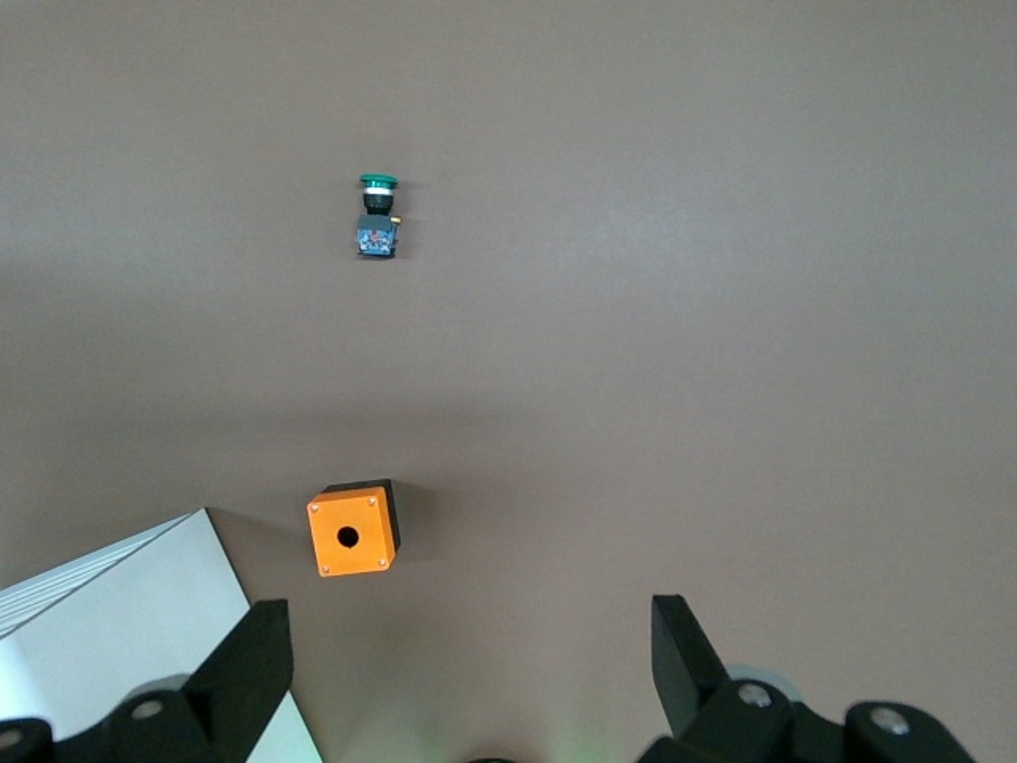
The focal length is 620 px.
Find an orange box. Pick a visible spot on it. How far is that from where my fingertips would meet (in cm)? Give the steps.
Where the fingertips would meet: at (471, 607), depth ≈ 16.4 cm
Orange box: at (355, 523), depth ≈ 61.6 cm
Ahead = object depth - fingertip depth = 61.6 - 16.4 = 45.2 cm
Right of the fingertips ≈ -14.7 cm
Down from the fingertips ≈ 8.0 cm
Distance = √(ahead² + right² + down²) = √(45.2² + (-14.7)² + 8.0²) = 48.2 cm
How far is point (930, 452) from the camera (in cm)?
65.5
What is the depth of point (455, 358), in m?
0.655
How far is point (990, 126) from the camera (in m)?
0.609
